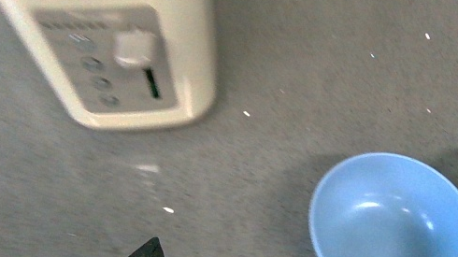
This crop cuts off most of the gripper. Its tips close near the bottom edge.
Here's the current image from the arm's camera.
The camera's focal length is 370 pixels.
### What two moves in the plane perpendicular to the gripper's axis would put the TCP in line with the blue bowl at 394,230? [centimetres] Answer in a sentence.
Aligning the claw with the blue bowl at 394,230 in the gripper frame takes 10.6 cm right and 16.2 cm down.

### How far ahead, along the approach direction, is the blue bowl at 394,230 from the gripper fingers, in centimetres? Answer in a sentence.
In the pointing direction, the distance still to close between the jaws and the blue bowl at 394,230 is 20.8 cm.

